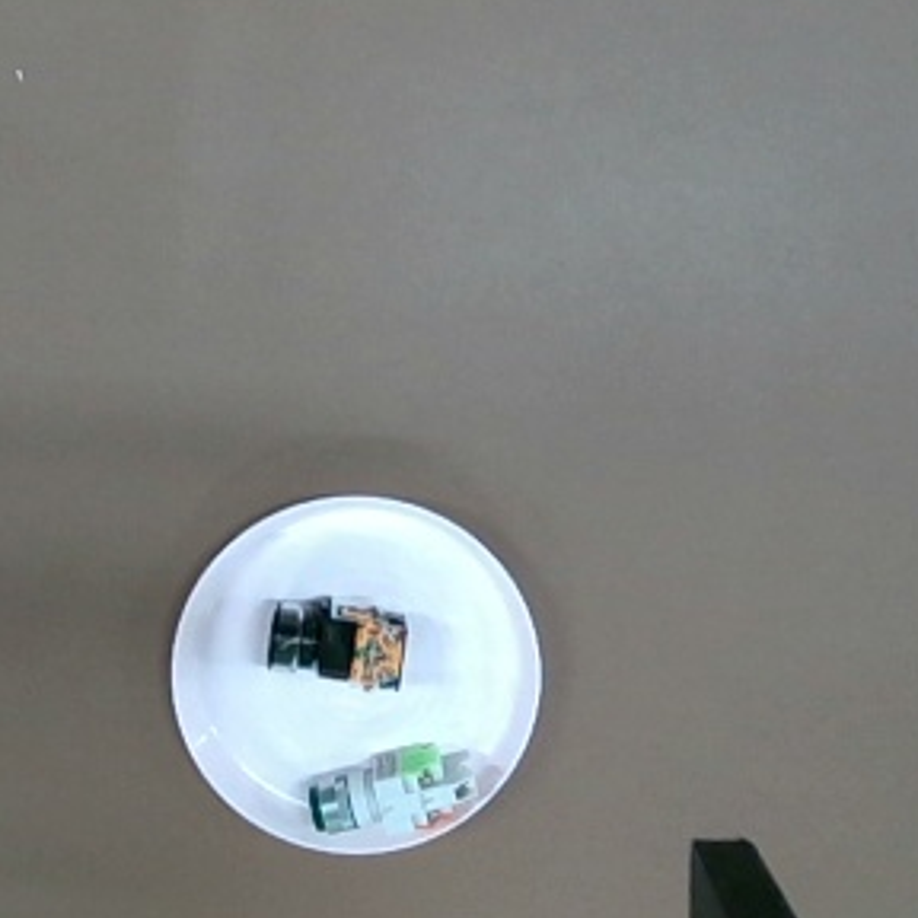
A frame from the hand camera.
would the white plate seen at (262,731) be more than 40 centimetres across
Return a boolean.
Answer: False
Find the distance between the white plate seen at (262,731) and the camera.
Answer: 24.9 inches
